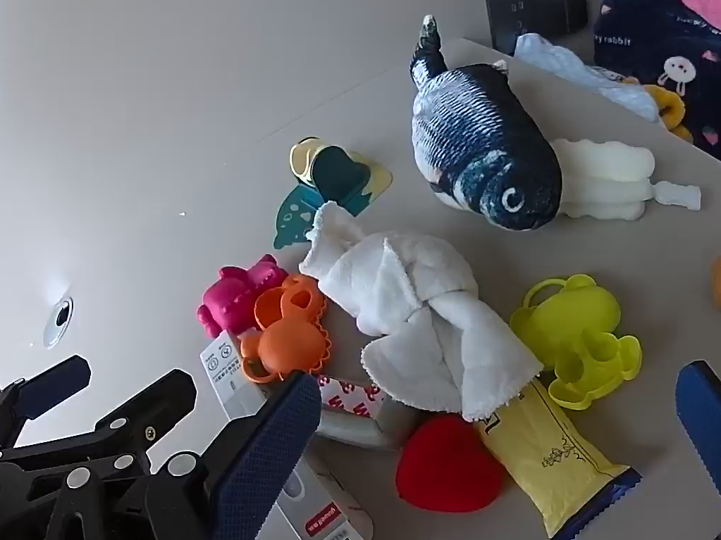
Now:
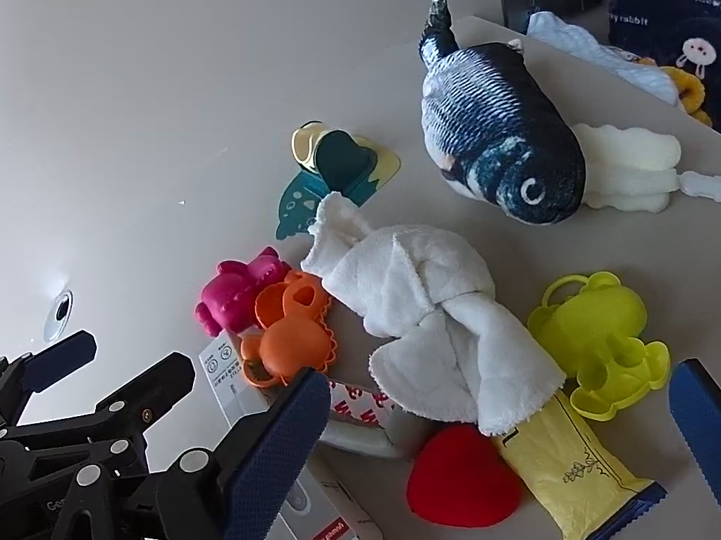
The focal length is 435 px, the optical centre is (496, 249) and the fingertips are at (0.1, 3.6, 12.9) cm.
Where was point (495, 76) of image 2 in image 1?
[480, 95]
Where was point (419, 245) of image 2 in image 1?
[408, 248]
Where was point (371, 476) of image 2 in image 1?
[362, 465]
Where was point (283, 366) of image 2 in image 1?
[280, 363]
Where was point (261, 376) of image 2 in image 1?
[259, 373]
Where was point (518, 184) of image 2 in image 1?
[499, 193]
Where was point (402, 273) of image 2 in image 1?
[392, 272]
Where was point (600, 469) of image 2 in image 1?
[577, 455]
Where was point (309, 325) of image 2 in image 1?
[305, 326]
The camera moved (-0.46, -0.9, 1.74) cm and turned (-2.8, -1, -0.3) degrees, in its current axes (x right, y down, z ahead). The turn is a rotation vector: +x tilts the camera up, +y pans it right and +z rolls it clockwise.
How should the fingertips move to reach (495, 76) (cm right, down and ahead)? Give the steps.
Same point in image 1: (480, 95)
Lens distortion: small
Corrected for the turn = (480, 95) rotated by (2.8, 1, 0.3) degrees = (488, 71)
Shift in x = 488 − 495 = -7 px, too small to triangulate
Estimated depth ≈ 24.5 cm
Right of the camera ≈ -0.1 cm
Down from the camera ≈ -10.3 cm
Offset = (right, down, depth) − fingertips = (-0.1, -10.3, 24.5) − (0.1, 3.6, 12.9) = (-0.2, -13.9, 11.6) cm
Would the fingertips close on that exact spot? no
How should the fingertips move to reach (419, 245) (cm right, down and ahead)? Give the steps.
Same point in image 1: (408, 248)
Lens distortion: small
Corrected for the turn = (408, 248) rotated by (2.8, 1, 0.3) degrees = (416, 226)
Shift in y = 226 − 245 = -19 px
Pixels from centre = 226 − 249 = -23 px
Depth = (focal length × move down − pixels from centre × move ahead) / shift = (435 × (-0.9) − (-23) × 1.74) / (-19) = (-391.5 − (-40.02)) / (-19) = -351.48 / (-19) = 18.5 cm
Right of the camera = (x − centre x) × depth / focal length = (419 − 496) × 18.5 / 435 = -3.3 cm
Down from the camera = (y − centre y) × depth / focal length = (245 − 249) × 18.5 / 435 = -0.2 cm
Offset = (right, down, depth) − fingertips = (-3.3, -0.2, 18.5) − (0.1, 3.6, 12.9) = (-3.4, -3.8, 5.6) cm
Would the fingertips close on that exact spot? no
